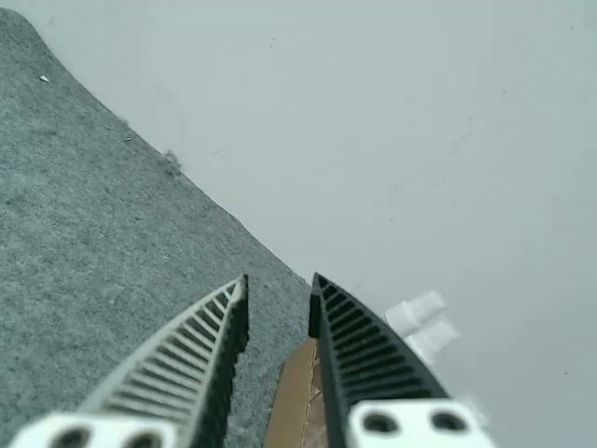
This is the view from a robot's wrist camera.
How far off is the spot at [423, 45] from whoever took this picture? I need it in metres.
~0.399 m
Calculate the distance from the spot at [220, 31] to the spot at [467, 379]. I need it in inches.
~19.4 in
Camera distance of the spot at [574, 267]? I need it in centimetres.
~45.2 cm
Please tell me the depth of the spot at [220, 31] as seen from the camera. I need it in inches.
~16.8 in
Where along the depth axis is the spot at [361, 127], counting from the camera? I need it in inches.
~17.1 in
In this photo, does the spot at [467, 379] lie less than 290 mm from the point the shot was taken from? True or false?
false
